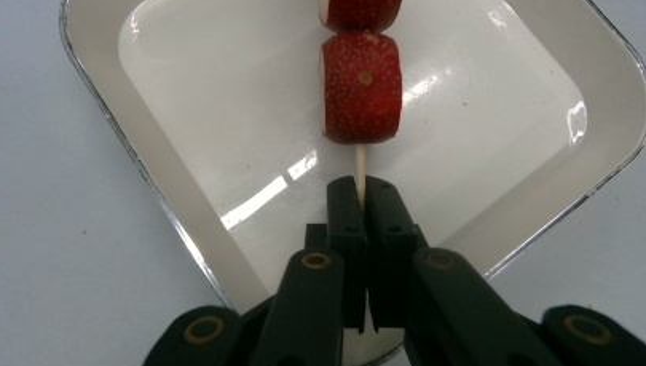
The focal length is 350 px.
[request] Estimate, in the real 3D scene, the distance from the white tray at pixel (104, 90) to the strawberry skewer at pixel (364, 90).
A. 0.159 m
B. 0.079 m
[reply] B.
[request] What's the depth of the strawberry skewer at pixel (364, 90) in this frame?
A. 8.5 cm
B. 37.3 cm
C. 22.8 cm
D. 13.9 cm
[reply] A.
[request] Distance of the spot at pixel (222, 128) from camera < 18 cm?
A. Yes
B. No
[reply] A.
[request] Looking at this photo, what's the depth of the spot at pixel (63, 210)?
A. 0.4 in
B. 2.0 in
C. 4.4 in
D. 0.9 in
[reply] C.
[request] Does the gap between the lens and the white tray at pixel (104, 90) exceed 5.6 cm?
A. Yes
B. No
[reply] A.
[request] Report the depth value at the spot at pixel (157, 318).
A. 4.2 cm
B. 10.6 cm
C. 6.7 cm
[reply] B.
